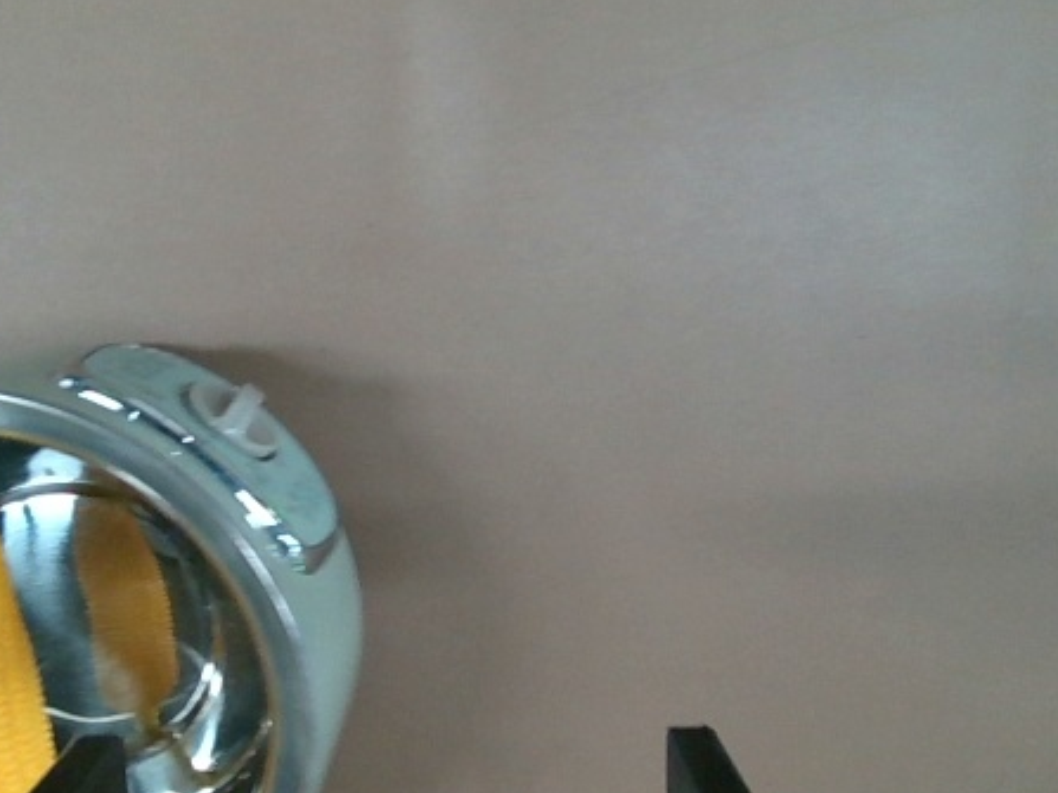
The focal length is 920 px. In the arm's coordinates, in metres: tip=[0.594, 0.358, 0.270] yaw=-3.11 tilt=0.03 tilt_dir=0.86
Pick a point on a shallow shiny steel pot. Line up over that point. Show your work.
Shallow shiny steel pot: at (121, 424)
Spot straight below the gripper: (445, 460)
Error right in the picture ~ -0.100 m
Error up in the picture ~ 0.037 m
Picture right, in the arm's axes = (cos(yaw), sin(yaw)) = (cos(-3.11), sin(-3.11)) = (-1.000, -0.032)
Picture up, in the arm's axes = (-sin(yaw), cos(yaw)) = (0.032, -1.000)
Move = error right * picture right + error up * picture up = -0.100 * (-1.000, -0.032) + 0.037 * (0.032, -1.000) = (0.101, -0.034) m
New position = tip + move = (0.594, 0.358) + (0.101, -0.034) = (0.695, 0.324) m
Length of the move = sqrt(0.101**2 + (-0.034)**2) = 0.107 m
Lined up to begin with (within 0.02 m)? 0.107 >= 0.02, so no
